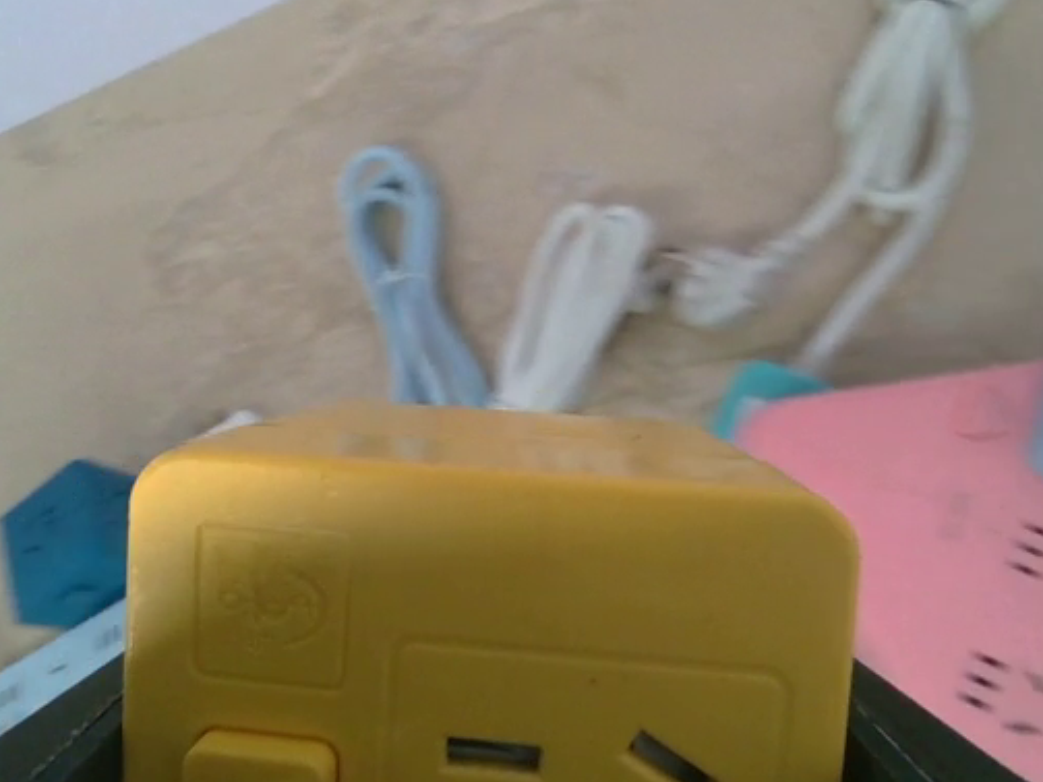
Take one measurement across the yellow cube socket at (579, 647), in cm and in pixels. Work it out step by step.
True size ≈ 5.7 cm
Edges: (129, 647), (849, 647)
Apparent size = 849 - 129 = 720 px
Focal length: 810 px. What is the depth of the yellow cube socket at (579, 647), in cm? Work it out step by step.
Distance = focal length * true size / apparent size = 810 * 5.7 / 720 = 6.4 cm
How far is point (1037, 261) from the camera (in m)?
0.30
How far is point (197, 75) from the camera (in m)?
0.57
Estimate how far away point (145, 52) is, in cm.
59.6
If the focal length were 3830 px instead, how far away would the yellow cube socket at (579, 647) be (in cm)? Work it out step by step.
Distance = focal length * true size / apparent size = 3830 * 5.7 / 720 = 30.3 cm
